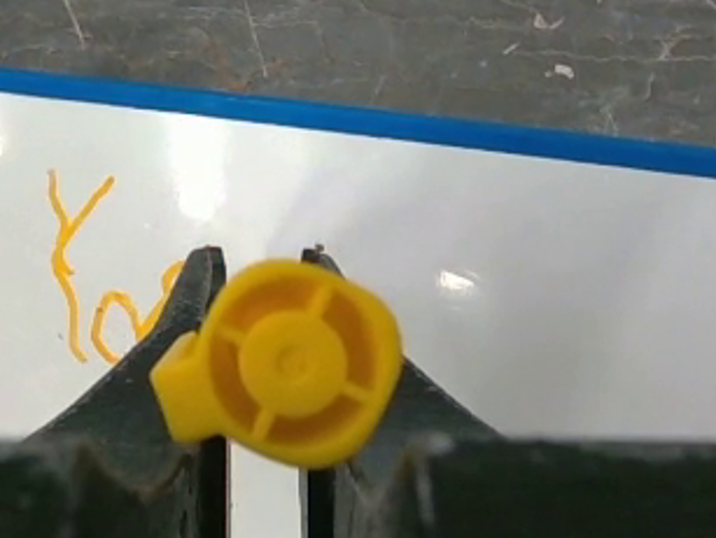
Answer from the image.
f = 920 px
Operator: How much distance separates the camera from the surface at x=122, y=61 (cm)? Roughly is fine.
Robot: 40 cm
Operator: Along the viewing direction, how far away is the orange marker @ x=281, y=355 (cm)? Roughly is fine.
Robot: 8 cm
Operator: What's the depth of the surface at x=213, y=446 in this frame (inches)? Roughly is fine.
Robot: 3 in
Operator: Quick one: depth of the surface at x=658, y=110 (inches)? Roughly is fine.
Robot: 14 in
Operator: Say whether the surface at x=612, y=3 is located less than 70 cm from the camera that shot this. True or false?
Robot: True
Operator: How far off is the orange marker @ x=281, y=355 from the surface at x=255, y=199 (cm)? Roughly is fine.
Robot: 14 cm
